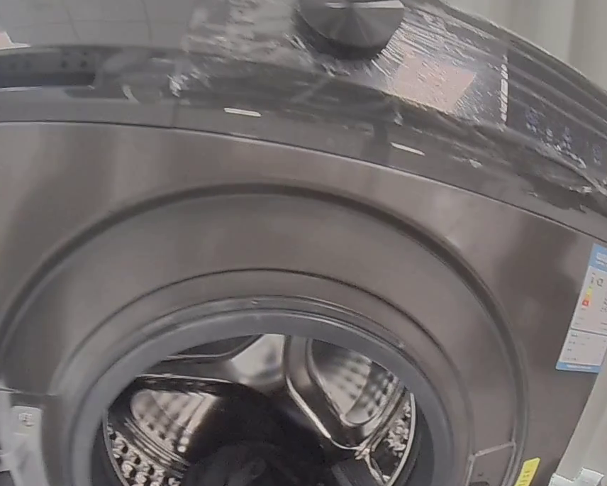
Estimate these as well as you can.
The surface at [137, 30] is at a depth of 0.184 metres.
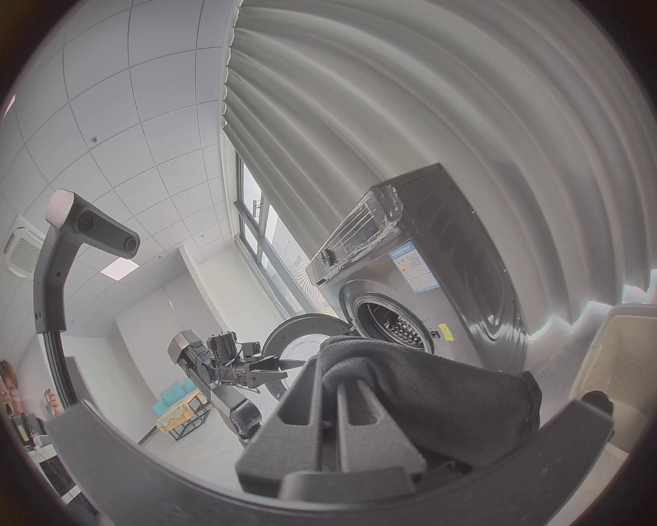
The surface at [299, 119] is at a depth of 0.879 metres.
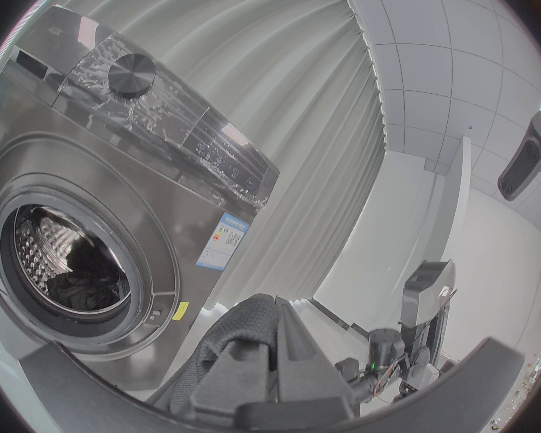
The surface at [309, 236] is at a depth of 1.355 metres.
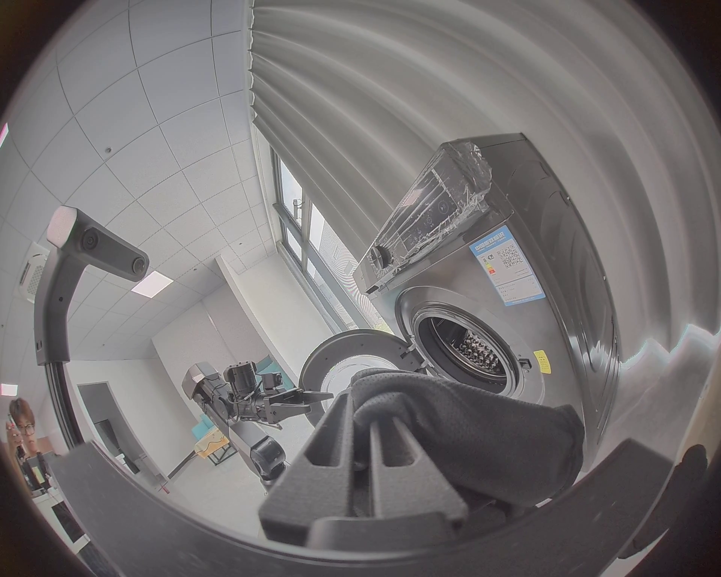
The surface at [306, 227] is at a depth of 2.668 metres.
